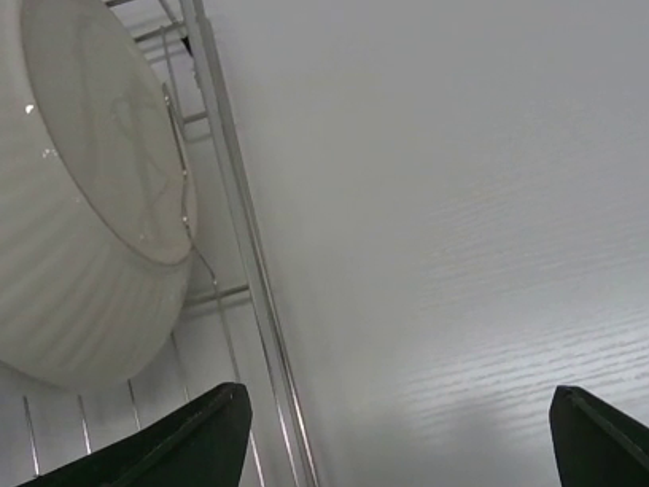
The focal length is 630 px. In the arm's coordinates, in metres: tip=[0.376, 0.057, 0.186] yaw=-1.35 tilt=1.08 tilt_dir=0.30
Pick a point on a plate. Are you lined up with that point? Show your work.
Plate: at (38, 190)
Where the gripper would land if lowered straight down: (450, 427)
Error right in the image ≈ -0.126 m
Error up in the image ≈ 0.074 m
Image right, in the arm's axes = (cos(yaw), sin(yaw)) = (cos(-1.35), sin(-1.35)) = (0.219, -0.976)
Image up, in the arm's axes = (-sin(yaw), cos(yaw)) = (0.976, 0.219)
Move = error right × image right + error up × image up = -0.126 × (0.219, -0.976) + 0.074 × (0.976, 0.219) = (0.045, 0.139) m
Target = tip + move = (0.376, 0.057) + (0.045, 0.139) = (0.421, 0.196) m
Distance to move = √(0.045² + 0.139²) = 0.146 m
Lined up (within 0.02 m)? 0.146 ≥ 0.02, so no
